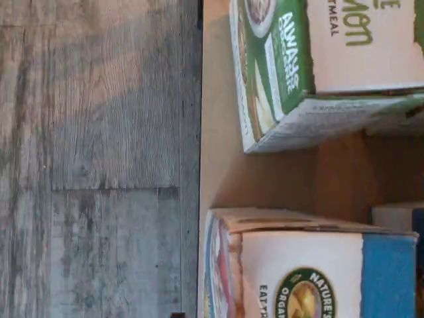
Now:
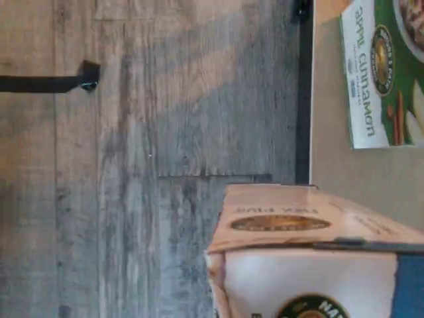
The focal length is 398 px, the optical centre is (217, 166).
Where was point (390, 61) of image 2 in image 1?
[245, 46]
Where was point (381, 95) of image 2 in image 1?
[245, 85]
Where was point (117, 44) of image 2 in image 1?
[16, 50]
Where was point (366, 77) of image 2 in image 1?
[239, 69]
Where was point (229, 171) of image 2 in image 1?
[131, 183]
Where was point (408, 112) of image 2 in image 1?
[256, 98]
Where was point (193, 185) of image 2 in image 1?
[91, 199]
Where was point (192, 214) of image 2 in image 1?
[88, 232]
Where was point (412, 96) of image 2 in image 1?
[256, 77]
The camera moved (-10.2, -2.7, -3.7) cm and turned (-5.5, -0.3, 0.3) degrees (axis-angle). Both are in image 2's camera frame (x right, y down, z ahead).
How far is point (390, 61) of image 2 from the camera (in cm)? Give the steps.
Same point in image 1: (245, 46)
Lens distortion: small
Without the rotation = (245, 46) rotated by (5.5, 0.3, -0.3) degrees = (247, 3)
Disparity in x = 247 − 390 = -143 px
Pixels from centre = 247 − 217 = 30 px
Depth = (focal length × move right − pixels from centre × move ahead) / disparity = (398 × (-10.2) − 30 × (-3.7)) / (-143) = (-4059.6 − (-111)) / (-143) = -3948.6 / (-143) = 27.6 cm
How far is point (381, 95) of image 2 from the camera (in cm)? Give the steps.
Same point in image 1: (245, 85)
Lens distortion: small
Without the rotation = (245, 85) rotated by (5.5, 0.3, -0.3) degrees = (247, 44)
Disparity in x = 247 − 381 = -134 px
Pixels from centre = 247 − 217 = 30 px
Depth = (focal length × move right − pixels from centre × move ahead) / disparity = (398 × (-10.2) − 30 × (-3.7)) / (-134) = (-4059.6 − (-111)) / (-134) = -3948.6 / (-134) = 29.5 cm
